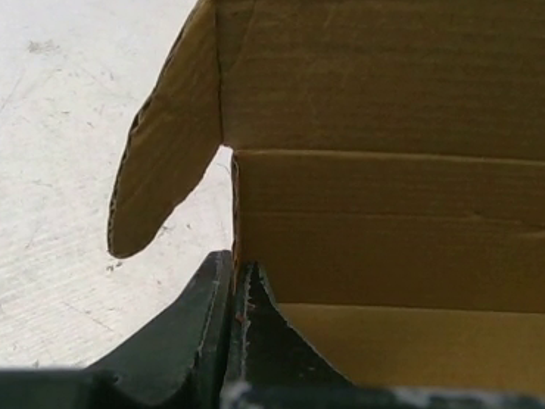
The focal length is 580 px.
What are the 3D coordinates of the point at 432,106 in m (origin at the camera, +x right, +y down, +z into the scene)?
(0.034, -0.021, 0.123)

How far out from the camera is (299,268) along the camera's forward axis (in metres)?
0.185

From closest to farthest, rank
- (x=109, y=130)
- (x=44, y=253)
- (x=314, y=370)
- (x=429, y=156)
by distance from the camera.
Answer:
(x=314, y=370) → (x=429, y=156) → (x=44, y=253) → (x=109, y=130)

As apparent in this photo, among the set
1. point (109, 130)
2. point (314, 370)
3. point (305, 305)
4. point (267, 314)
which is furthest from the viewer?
point (109, 130)

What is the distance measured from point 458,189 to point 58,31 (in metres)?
0.312

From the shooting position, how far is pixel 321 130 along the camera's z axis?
129mm

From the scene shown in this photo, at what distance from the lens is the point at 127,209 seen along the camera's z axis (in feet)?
0.360

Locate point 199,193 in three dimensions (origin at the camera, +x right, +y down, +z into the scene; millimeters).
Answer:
(-37, -6, 289)

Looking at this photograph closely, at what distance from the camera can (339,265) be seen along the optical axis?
0.603 ft

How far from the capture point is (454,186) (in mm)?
146

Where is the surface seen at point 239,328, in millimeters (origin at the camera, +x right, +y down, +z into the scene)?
(-6, 21, 96)

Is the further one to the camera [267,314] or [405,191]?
[405,191]

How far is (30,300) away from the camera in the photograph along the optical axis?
246 mm

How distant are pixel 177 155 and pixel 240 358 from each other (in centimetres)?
4.7

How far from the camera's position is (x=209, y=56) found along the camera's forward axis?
10.8cm

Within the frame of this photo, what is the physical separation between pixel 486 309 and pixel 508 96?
0.110 meters

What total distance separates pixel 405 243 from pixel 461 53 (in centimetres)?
7.3

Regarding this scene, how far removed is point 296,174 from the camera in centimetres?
14.2

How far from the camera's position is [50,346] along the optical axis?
0.764ft

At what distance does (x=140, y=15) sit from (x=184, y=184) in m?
0.304

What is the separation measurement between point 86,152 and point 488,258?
0.698 feet

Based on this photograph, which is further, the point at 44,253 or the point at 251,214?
the point at 44,253

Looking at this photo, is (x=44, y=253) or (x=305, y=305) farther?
(x=44, y=253)
